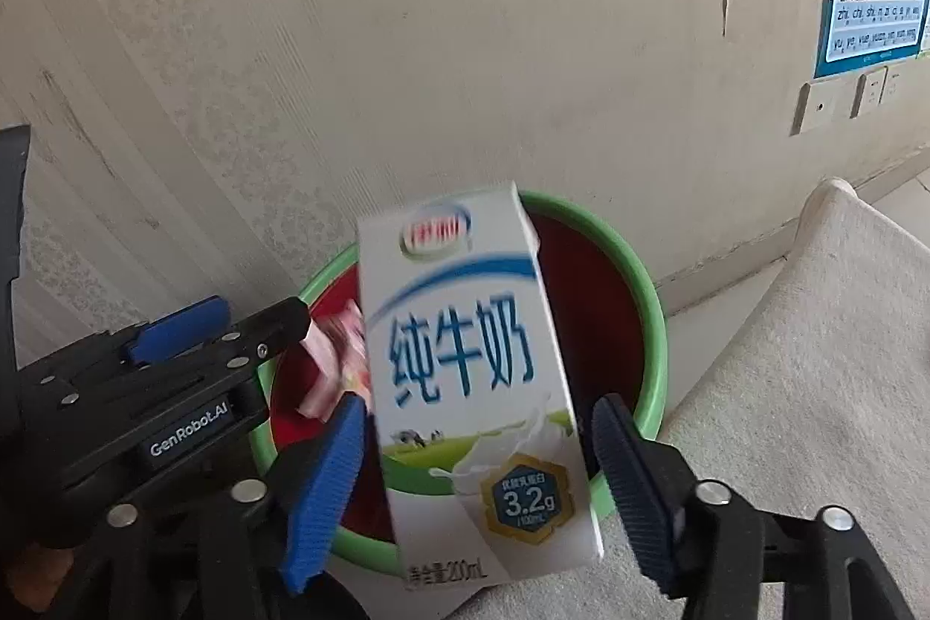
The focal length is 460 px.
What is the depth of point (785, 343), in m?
0.223
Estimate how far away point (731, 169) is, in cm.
53.7
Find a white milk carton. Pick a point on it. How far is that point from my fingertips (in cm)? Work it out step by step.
Where the fingertips would meet: pixel (483, 415), depth ≈ 12.9 cm
White milk carton: pixel (479, 451), depth ≈ 11.2 cm
Forward = object depth − fingertip depth = 11.2 − 12.9 = -1.7 cm
Right of the fingertips ≈ -0.1 cm
Down from the fingertips ≈ 0.5 cm
Total distance = √(forward² + right² + down²) = √((-1.7)² + (-0.1)² + 0.5²) = 1.8 cm
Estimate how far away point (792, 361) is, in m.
0.216
